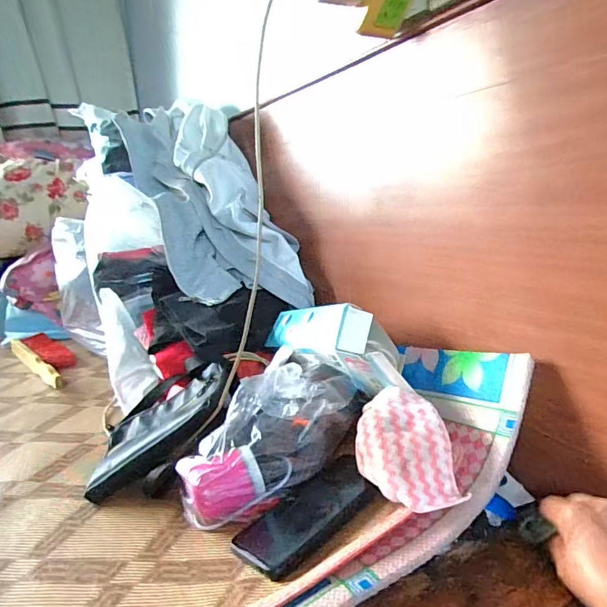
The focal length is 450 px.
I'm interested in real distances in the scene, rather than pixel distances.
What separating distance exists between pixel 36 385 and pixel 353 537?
30.01 inches

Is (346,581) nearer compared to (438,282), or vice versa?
(346,581)

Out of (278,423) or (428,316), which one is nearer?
(278,423)

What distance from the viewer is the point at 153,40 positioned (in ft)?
5.585

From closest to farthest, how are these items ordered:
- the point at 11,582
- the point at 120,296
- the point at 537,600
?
the point at 537,600 → the point at 11,582 → the point at 120,296

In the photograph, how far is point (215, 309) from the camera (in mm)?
730

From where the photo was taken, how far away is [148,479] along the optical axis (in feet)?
1.654

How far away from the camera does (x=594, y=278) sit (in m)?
0.393

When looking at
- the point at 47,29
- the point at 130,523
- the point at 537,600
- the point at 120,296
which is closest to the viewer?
the point at 537,600

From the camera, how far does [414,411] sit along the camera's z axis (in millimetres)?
471

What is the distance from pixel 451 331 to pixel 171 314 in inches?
17.67

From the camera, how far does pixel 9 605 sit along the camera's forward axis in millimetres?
398

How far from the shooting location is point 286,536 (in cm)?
46.8

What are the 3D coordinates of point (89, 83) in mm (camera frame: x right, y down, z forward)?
(-783, -806, 1644)

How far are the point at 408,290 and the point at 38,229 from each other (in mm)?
1025

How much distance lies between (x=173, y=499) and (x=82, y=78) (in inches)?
65.28

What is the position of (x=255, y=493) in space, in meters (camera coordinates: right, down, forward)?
(-0.049, 0.197, 0.465)

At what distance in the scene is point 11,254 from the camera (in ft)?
3.706

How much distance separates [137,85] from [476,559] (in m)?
1.870

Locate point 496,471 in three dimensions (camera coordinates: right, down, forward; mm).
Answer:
(180, 157, 419)

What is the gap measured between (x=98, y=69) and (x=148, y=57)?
0.627ft

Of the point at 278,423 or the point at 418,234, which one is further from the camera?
the point at 418,234

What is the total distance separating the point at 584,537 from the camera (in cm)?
34.6
